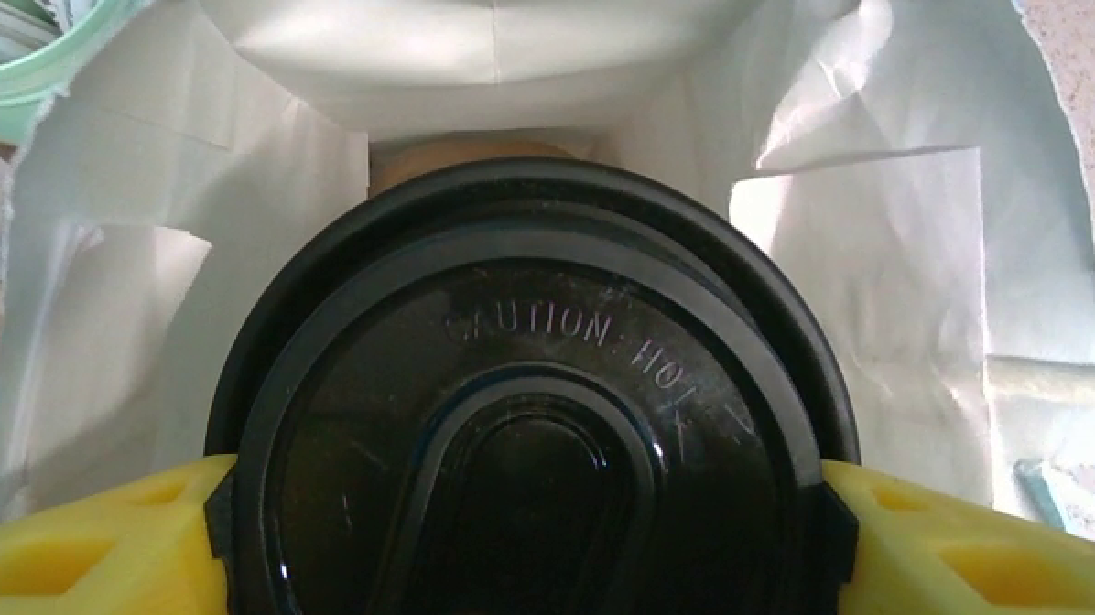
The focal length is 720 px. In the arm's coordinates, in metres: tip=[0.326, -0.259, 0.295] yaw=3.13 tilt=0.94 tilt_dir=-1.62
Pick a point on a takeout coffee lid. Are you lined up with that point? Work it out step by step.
Takeout coffee lid: pixel (533, 434)
Spot straight below the gripper: (524, 502)
Gap right in the picture ≈ 0.000 m
Gap up in the picture ≈ 0.007 m
Picture right, in the arm's axes = (cos(yaw), sin(yaw)) = (cos(3.13), sin(3.13)) = (-1.000, 0.012)
Picture up, in the arm's axes = (-sin(yaw), cos(yaw)) = (-0.012, -1.000)
Move = gap right · picture right + gap up · picture up = 0.000 · (-1.000, 0.012) + 0.007 · (-0.012, -1.000) = (0.000, -0.007) m
New position = tip + move = (0.326, -0.259) + (0.000, -0.007) = (0.326, -0.266) m
Length of the move = √(0.000² + (-0.007)²) = 0.007 m
Lined up (within 0.02 m)? 0.007 < 0.02, so yes
